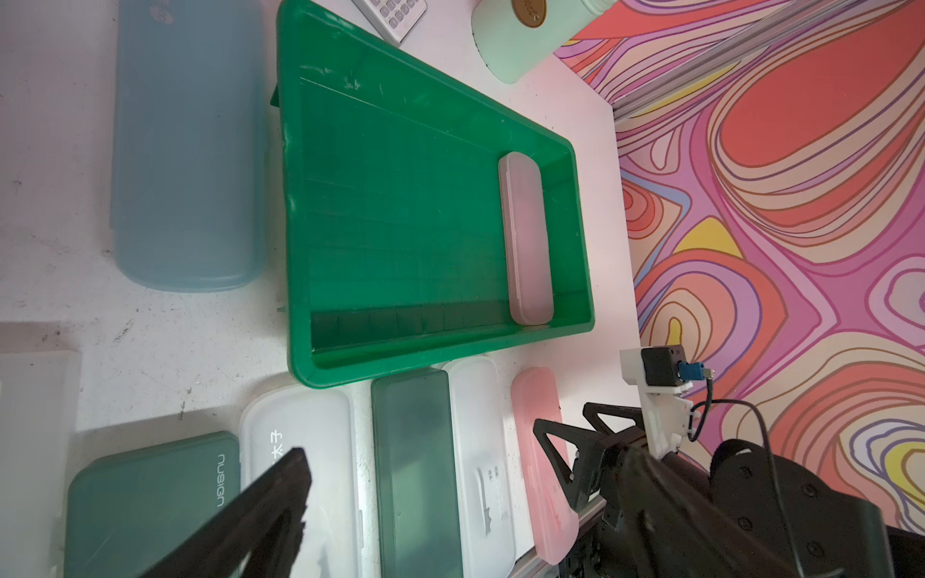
The left/right gap between the gripper fingers and the pink translucent pencil case seen at (518, 171) measures 74 mm right.
Looking down the gripper's axis, the fingertips are behind the pink translucent pencil case seen at (518, 171) by 385 mm.
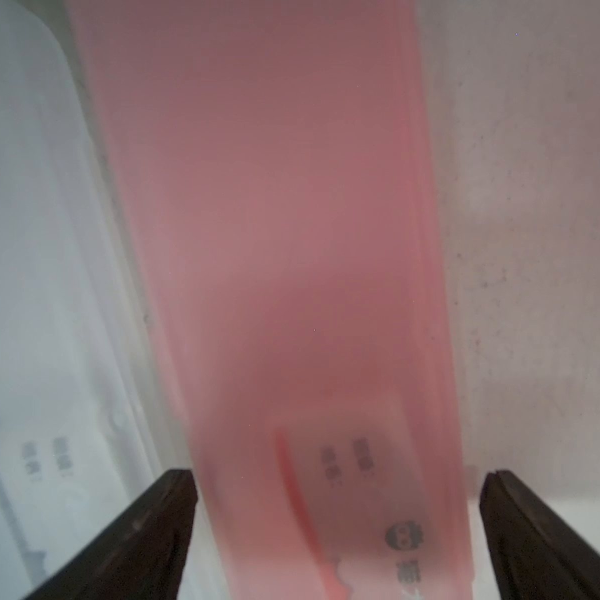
The left/right gap between the gripper fingers and the outermost pink pencil case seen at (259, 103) measures 26 mm left.
Looking down the gripper's axis, the fingertips are behind the outermost pink pencil case by 45 mm.
